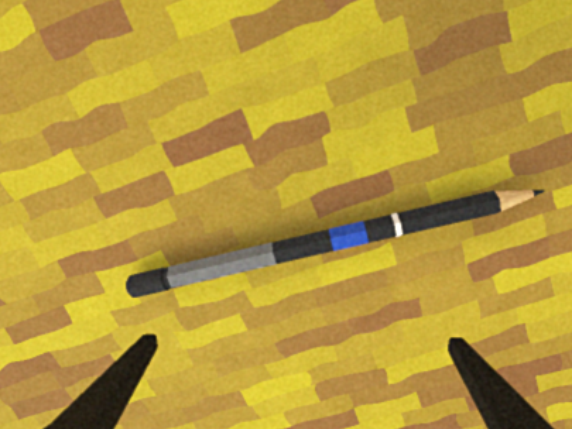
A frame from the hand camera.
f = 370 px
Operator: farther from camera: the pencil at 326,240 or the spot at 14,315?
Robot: The spot at 14,315
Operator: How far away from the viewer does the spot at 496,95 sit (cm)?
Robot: Around 11.6cm
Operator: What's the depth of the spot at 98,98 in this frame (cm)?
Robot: Around 12.4cm
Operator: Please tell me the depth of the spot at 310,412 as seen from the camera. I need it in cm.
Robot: Around 16.2cm
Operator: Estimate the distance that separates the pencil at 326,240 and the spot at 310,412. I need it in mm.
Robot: Around 84mm
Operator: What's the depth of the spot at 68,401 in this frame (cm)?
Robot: Around 16.6cm
